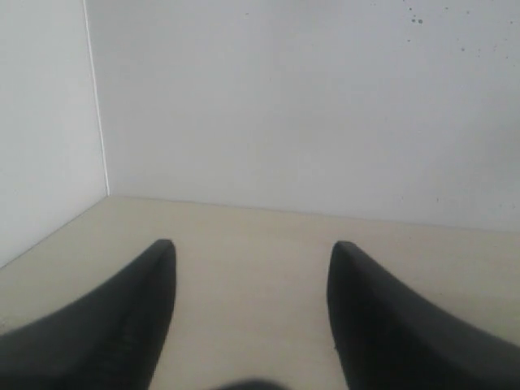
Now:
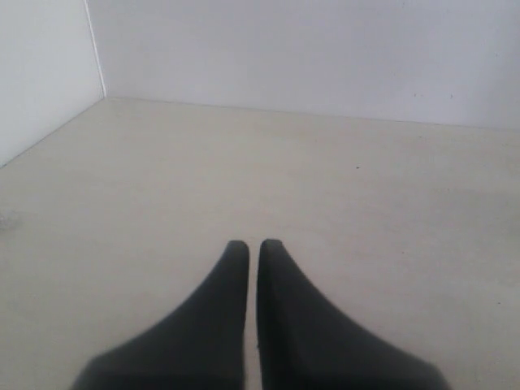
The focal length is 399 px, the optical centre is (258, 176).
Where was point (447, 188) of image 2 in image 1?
[445, 295]
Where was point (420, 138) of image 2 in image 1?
[416, 241]
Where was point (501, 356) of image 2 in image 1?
out of view
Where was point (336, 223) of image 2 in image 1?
hidden
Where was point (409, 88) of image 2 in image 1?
[402, 193]
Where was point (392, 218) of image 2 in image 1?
hidden
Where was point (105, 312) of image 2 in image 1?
out of view
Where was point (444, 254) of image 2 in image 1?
hidden
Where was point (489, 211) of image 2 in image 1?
[488, 320]
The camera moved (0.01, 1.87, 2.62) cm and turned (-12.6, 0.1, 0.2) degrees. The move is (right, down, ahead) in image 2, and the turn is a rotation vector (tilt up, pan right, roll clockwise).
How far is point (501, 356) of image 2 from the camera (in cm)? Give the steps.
In image 1: out of view, so can't triangulate
Depth by eye ≈ 29.9 cm
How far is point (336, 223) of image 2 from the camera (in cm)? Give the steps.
In image 1: hidden, so can't triangulate
Depth by eye ≈ 43.9 cm
